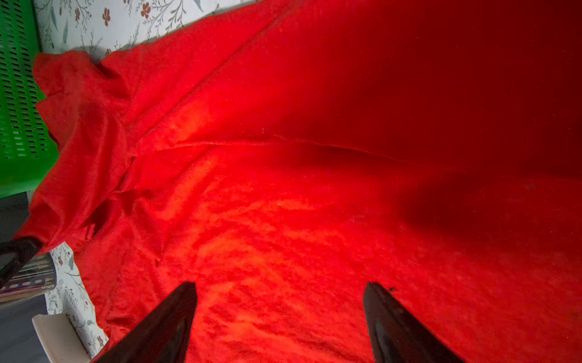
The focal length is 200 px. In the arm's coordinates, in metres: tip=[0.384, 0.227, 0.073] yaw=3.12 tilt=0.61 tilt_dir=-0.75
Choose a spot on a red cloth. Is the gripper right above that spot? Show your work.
Red cloth: at (304, 150)
Going straight down, the gripper lands at: (317, 246)
Gap right in the picture ≈ -0.009 m
Gap up in the picture ≈ 0.065 m
Picture right, in the arm's axes = (cos(yaw), sin(yaw)) = (cos(3.12), sin(3.12)) = (-1.000, 0.022)
Picture up, in the arm's axes = (-sin(yaw), cos(yaw)) = (-0.022, -1.000)
Move = gap right * picture right + gap up * picture up = -0.009 * (-1.000, 0.022) + 0.065 * (-0.022, -1.000) = (0.008, -0.065) m
Target = tip + move = (0.384, 0.227) + (0.008, -0.065) = (0.392, 0.162) m
Length of the move = sqrt(0.008^2 + (-0.065)^2) = 0.065 m
Lined up (within 0.02 m)? 0.065 >= 0.02, so no
